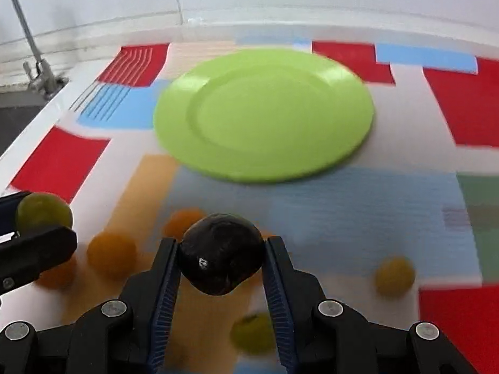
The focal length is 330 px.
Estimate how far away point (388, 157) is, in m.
0.266
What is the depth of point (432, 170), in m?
0.246
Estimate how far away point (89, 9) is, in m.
0.472
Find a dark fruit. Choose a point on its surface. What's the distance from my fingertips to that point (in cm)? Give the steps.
Where the fingertips would meet: at (223, 248), depth ≈ 12.9 cm
Dark fruit: at (221, 261), depth ≈ 10.1 cm
Forward = object depth - fingertip depth = 10.1 - 12.9 = -2.8 cm
Right of the fingertips ≈ -0.1 cm
Down from the fingertips ≈ -0.3 cm
Distance = sqrt(forward^2 + right^2 + down^2) = sqrt((-2.8)^2 + (-0.1)^2 + (-0.3)^2) = 2.8 cm
